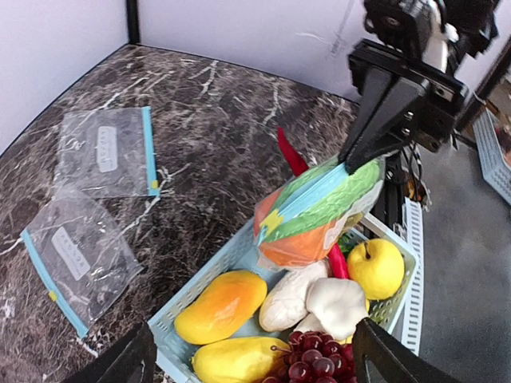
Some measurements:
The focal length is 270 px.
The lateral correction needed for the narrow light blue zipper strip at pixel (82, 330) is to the left.
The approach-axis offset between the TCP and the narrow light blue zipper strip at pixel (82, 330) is 11.5 cm.
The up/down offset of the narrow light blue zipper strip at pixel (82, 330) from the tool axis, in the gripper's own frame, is 18.4 cm down.
